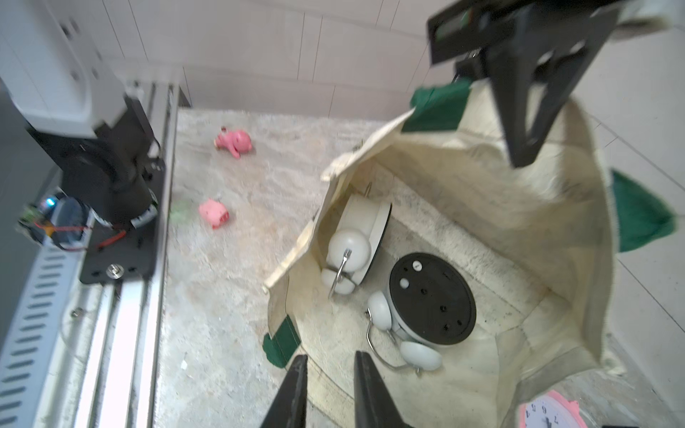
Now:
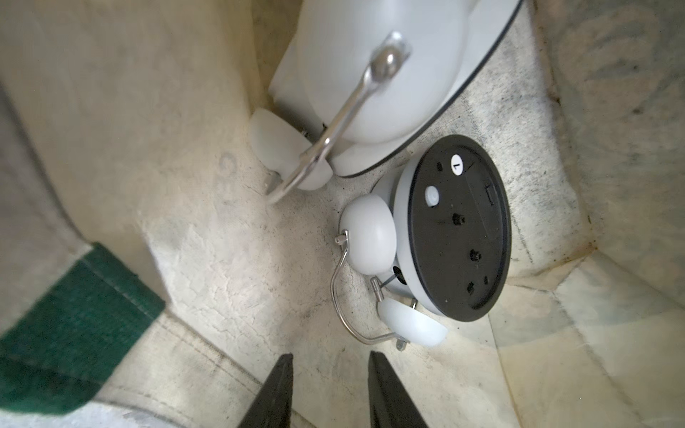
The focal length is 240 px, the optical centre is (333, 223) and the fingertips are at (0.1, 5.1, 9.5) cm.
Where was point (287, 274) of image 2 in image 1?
[345, 334]
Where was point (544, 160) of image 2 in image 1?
[478, 248]
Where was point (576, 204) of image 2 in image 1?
[517, 266]
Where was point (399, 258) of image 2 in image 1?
[395, 317]
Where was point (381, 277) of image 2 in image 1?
[393, 330]
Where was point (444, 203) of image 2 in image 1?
[413, 285]
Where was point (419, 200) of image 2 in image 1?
[396, 287]
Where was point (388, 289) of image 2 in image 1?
[399, 336]
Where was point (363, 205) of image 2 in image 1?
[373, 295]
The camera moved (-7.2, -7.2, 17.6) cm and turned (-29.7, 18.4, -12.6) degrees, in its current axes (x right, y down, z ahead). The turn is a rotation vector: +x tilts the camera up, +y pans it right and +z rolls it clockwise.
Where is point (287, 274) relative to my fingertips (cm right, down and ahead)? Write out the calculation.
Match in image 1: (345, 334)
Lens distortion: small, but non-square pixels can throw off triangulation
Depth by eye ≈ 15.2 cm
Right of the camera ≈ -2.9 cm
Down from the camera ≈ 3.0 cm
From the fingertips = (right, down, depth) - fingertips = (-2.9, 3.0, 15.2) - (0.1, 5.1, 9.5) = (-3.0, -2.1, 5.7) cm
Is that point where the fingertips would close? no
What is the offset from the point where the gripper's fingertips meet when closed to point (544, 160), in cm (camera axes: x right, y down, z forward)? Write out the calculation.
Match in image 1: (478, 248)
Lens distortion: small
Corrected for the turn = (478, 248) rotated by (29.7, -18.4, 12.6) degrees = (397, 145)
Disparity in x = 397 - 544 = -147 px
Pixels from centre = 397 - 333 = 64 px
Depth = (focal length · move right - pixels from centre · move ahead) / disparity = (240 · (-7.2) - 64 · 17.6) / (-147) = (-1728 - 1126.4) / (-147) = -2854.4 / (-147) = 19.4 cm
Right of the camera ≈ 17.1 cm
Down from the camera ≈ -4.8 cm
From the fingertips = (right, down, depth) - fingertips = (17.1, -4.8, 19.4) - (0.1, 5.1, 9.5) = (17.0, -9.9, 9.9) cm
Is that point where the fingertips would close? no
